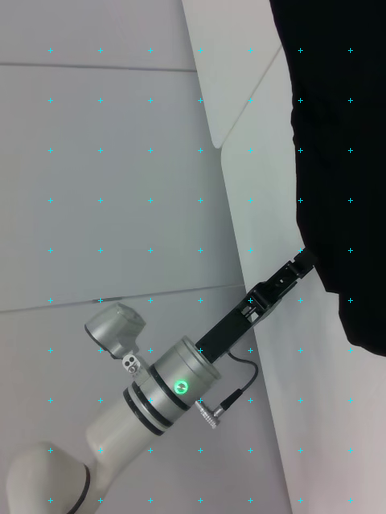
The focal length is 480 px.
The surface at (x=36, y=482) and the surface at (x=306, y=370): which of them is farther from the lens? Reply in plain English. The surface at (x=306, y=370) is further.
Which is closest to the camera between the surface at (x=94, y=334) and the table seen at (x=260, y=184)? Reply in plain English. The nearer one is the surface at (x=94, y=334).
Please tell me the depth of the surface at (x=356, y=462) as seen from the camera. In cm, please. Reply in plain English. Somewhere near 51.6 cm.
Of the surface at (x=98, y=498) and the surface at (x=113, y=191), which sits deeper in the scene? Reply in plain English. That's the surface at (x=113, y=191).
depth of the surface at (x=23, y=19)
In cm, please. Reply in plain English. Looks like 81.6 cm.
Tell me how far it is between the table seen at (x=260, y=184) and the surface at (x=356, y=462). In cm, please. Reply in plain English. Roughly 36.0 cm.
